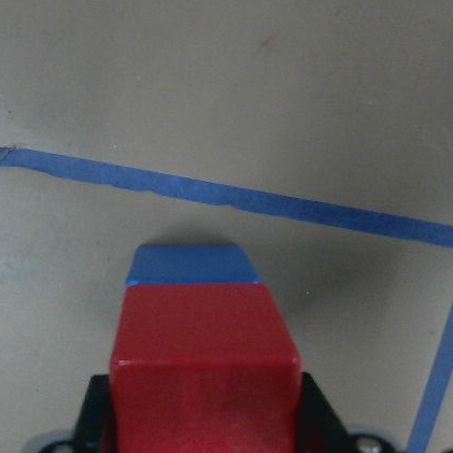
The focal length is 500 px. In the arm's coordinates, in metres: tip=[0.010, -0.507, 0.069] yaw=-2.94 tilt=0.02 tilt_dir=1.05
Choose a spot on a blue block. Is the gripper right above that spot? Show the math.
Blue block: at (158, 264)
Spot straight below the gripper: (199, 400)
Error right in the image ≈ -0.013 m
Error up in the image ≈ 0.034 m
Image right, in the arm's axes = (cos(yaw), sin(yaw)) = (cos(-2.94), sin(-2.94)) = (-0.980, -0.200)
Image up, in the arm's axes = (-sin(yaw), cos(yaw)) = (0.200, -0.980)
Move = error right * image right + error up * image up = -0.013 * (-0.980, -0.200) + 0.034 * (0.200, -0.980) = (0.020, -0.031) m
Goal = tip + move = (0.010, -0.507) + (0.020, -0.031) = (0.030, -0.538) m
Length of the move = sqrt(0.020^2 + (-0.031)^2) = 0.037 m
Lined up (within 0.02 m)? 0.037 >= 0.02, so no
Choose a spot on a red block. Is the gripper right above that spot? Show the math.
Red block: at (207, 373)
Spot straight below the gripper: (199, 400)
Error right in the image ≈ 0.002 m
Error up in the image ≈ 0.019 m
Image right, in the arm's axes = (cos(yaw), sin(yaw)) = (cos(-2.94), sin(-2.94)) = (-0.980, -0.200)
Image up, in the arm's axes = (-sin(yaw), cos(yaw)) = (0.200, -0.980)
Move = error right * image right + error up * image up = 0.002 * (-0.980, -0.200) + 0.019 * (0.200, -0.980) = (0.002, -0.019) m
Goal = tip + move = (0.010, -0.507) + (0.002, -0.019) = (0.012, -0.526) m
Length of the move = sqrt(0.002^2 + (-0.019)^2) = 0.019 m
Lined up (within 0.02 m)? 0.019 < 0.02, so yes
